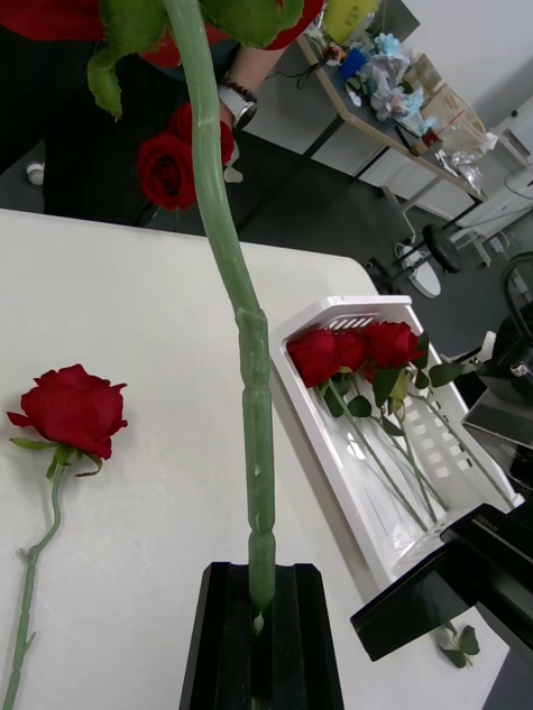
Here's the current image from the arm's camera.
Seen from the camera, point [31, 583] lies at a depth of thirty-two centimetres.
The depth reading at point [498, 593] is eighteen centimetres.
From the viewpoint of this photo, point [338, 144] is three hundred eight centimetres away.
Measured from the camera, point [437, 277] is three hundred sixty-five centimetres away.
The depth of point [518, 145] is three hundred nineteen centimetres.
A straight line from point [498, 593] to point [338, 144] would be three hundred thirty-three centimetres long.
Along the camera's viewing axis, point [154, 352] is fifty centimetres out.
